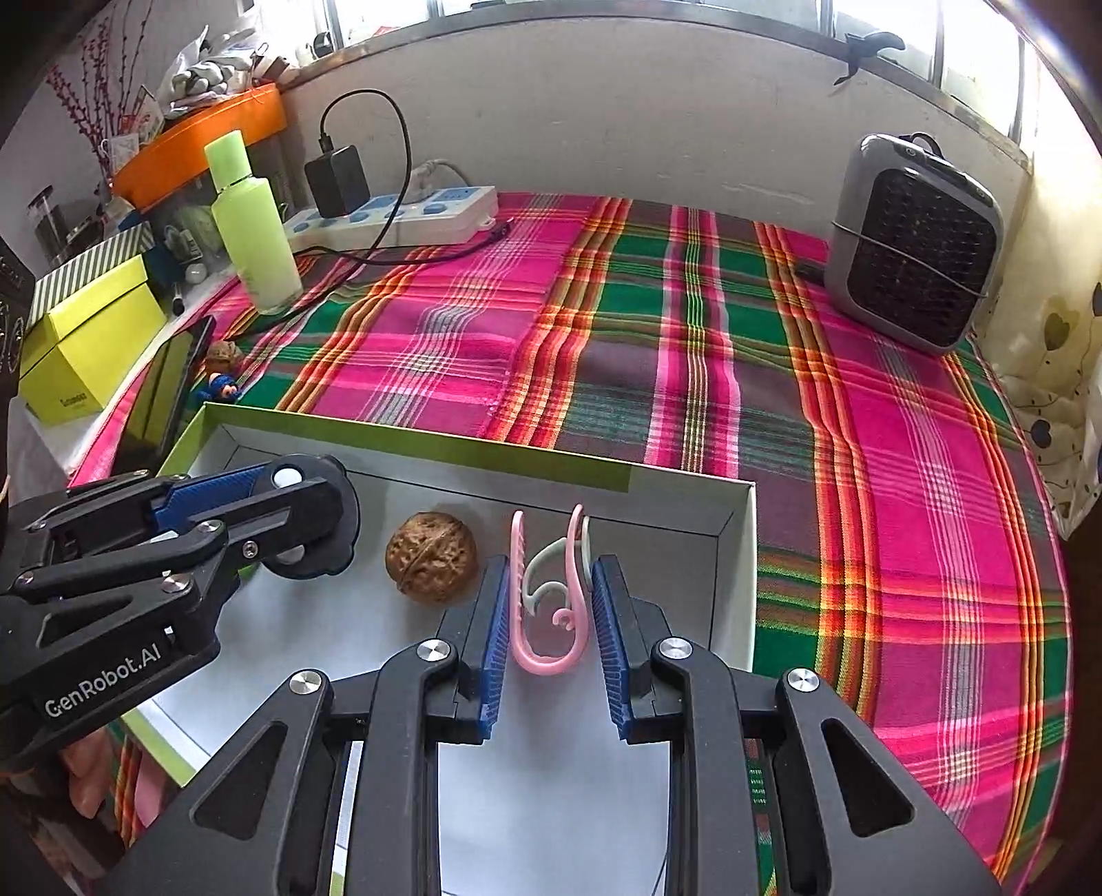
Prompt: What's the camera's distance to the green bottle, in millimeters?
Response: 203

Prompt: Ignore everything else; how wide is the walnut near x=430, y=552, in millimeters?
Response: 28

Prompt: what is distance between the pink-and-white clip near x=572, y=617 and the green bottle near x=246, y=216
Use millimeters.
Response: 320

